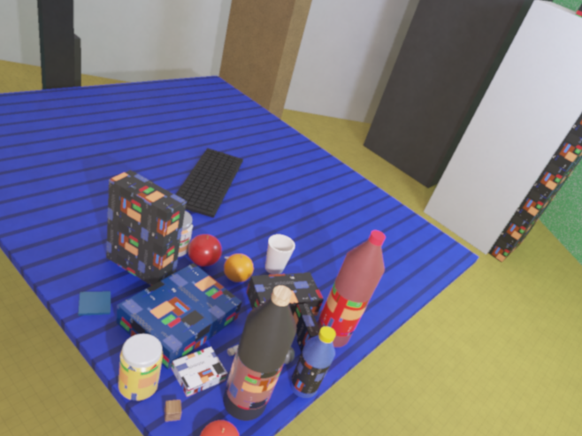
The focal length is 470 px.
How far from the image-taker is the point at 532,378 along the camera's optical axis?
212.6 cm

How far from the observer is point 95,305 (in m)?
1.023

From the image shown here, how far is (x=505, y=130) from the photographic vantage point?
8.502ft

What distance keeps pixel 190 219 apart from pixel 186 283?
184 mm

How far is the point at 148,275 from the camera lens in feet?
3.611

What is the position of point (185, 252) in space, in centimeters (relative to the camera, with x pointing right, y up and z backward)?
(-26.8, -8.8, -121.4)

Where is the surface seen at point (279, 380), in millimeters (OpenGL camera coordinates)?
(-23, -344, -990)

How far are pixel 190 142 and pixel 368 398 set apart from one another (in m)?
1.177

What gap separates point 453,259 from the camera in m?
1.520

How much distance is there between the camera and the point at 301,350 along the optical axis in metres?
1.063

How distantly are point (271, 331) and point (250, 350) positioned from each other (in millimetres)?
58

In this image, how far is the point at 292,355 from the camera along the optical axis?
1010 mm

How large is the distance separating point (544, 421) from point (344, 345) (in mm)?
1383

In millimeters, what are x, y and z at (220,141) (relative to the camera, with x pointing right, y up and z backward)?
(-254, 275, -1738)

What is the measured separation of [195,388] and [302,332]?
267 millimetres

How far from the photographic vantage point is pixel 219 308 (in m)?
1.033

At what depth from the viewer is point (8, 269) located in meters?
1.894

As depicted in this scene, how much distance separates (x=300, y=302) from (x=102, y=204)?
608 mm
